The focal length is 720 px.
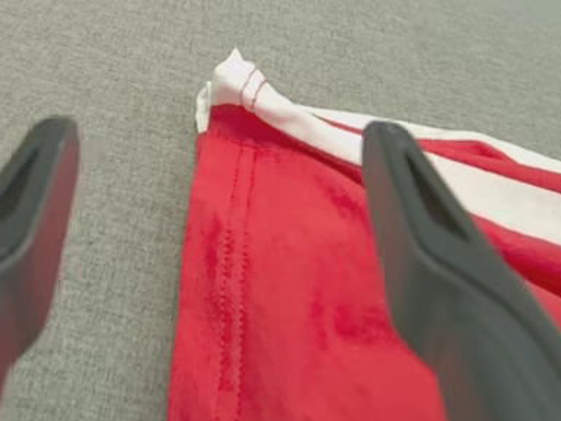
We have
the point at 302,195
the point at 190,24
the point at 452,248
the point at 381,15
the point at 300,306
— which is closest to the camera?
the point at 452,248

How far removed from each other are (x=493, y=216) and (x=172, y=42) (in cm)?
13.9

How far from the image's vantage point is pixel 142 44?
279 mm

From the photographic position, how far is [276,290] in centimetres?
20.8

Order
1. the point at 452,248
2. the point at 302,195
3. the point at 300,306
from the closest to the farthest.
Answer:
the point at 452,248 → the point at 300,306 → the point at 302,195

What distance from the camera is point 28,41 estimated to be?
10.23 inches

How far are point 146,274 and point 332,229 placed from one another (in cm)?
6.1

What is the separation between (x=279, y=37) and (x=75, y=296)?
0.525 feet

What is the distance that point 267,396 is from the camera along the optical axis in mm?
187

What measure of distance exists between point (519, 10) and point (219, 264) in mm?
293

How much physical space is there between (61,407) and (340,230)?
10.0 centimetres

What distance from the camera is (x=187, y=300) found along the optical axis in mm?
200

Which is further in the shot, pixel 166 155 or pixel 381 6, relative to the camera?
pixel 381 6

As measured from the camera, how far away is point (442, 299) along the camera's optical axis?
8.3cm

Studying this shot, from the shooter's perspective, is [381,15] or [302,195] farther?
[381,15]

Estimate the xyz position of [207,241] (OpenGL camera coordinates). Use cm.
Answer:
(-2.2, -0.9, -21.2)

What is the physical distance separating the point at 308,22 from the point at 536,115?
0.111m

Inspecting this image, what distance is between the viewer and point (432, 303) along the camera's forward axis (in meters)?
0.085

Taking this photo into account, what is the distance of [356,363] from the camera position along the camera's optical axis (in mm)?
204

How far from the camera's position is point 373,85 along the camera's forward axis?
0.307 m

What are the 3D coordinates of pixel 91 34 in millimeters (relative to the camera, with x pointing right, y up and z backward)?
(-75, 71, -273)

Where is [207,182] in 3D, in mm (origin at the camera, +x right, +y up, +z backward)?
(-23, 9, -226)
